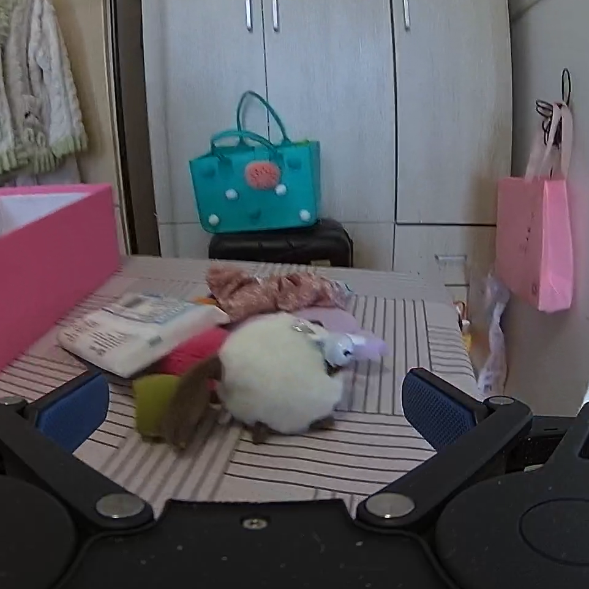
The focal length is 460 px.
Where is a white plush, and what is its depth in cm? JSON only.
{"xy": [275, 381], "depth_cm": 26.1}
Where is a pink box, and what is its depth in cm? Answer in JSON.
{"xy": [16, 257], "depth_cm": 37.0}
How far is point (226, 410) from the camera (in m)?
0.305
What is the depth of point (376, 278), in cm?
52.2
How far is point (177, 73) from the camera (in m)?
1.199
